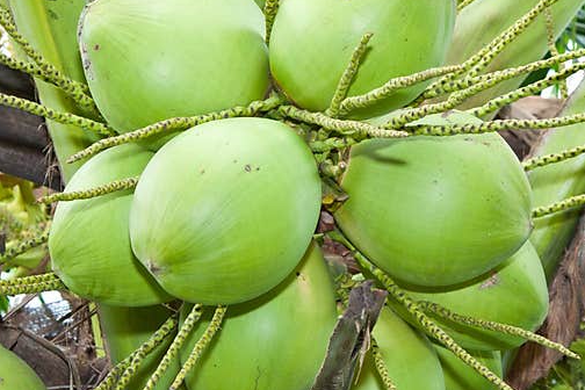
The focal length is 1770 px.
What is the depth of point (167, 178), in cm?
180.0
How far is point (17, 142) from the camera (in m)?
2.380
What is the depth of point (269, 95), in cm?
196.6
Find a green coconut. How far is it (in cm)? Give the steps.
Position in the image: (434, 203)
Opposite edges: (344, 203), (528, 203)
Size in the image = 528 - 344 = 184 px
Real size ≈ 20.0 cm
Distance from the camera = focal length × real size / size in the image = 1770 × 20.0 / 184 = 192.4 cm
